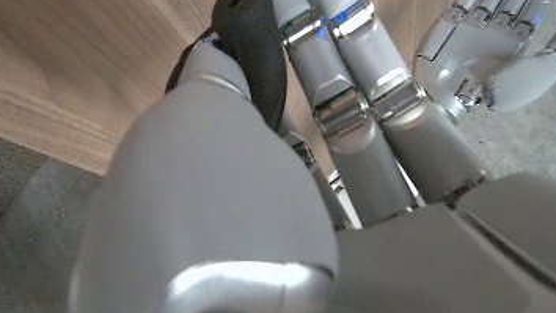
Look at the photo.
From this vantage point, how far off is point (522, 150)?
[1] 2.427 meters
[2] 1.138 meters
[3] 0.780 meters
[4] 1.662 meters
3

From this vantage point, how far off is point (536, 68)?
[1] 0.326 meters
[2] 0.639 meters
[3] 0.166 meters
1

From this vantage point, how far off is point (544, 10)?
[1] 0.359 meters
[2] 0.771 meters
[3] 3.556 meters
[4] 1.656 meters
1

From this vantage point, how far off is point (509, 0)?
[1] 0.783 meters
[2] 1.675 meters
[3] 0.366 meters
3

